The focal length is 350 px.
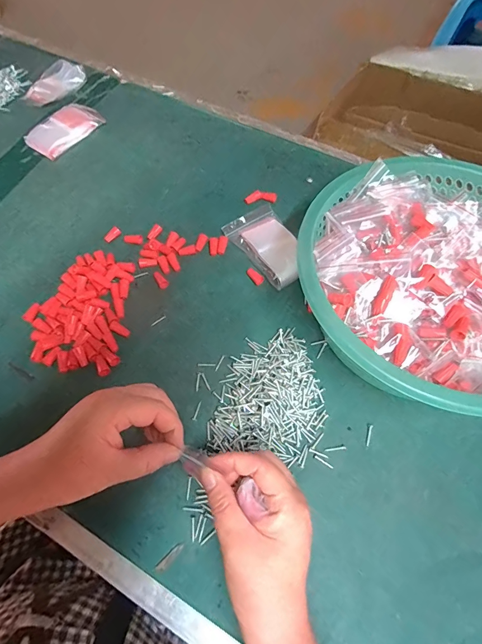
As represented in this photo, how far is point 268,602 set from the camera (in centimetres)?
22.0

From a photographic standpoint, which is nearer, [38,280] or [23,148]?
[38,280]

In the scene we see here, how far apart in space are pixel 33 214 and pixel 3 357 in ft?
0.692

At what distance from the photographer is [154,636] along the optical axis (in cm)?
34.0

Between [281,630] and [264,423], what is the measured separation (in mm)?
151

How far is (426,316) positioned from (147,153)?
0.465 metres

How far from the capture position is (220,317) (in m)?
0.401

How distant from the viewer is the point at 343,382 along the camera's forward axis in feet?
1.219

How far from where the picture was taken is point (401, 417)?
35.3cm

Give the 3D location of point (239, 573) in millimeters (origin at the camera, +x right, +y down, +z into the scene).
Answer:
(-1, 162, 224)

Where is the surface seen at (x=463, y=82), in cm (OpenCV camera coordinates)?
(70.2, -75.5, 109.8)

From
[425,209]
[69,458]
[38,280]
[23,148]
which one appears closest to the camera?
[69,458]

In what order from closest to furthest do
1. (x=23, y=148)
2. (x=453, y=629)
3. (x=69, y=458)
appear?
1. (x=69, y=458)
2. (x=453, y=629)
3. (x=23, y=148)

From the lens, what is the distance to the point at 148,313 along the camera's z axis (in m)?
0.408

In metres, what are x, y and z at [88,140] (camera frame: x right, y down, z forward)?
(-0.243, -0.288, 0.554)

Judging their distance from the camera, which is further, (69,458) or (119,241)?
(119,241)

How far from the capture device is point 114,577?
0.957ft

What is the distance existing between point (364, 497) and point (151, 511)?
19.5 cm

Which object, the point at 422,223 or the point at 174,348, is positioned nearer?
the point at 422,223

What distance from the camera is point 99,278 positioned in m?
0.417

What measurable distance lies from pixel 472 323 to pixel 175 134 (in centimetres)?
49.8

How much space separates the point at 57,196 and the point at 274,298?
34.9 cm

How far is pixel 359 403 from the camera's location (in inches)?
14.22
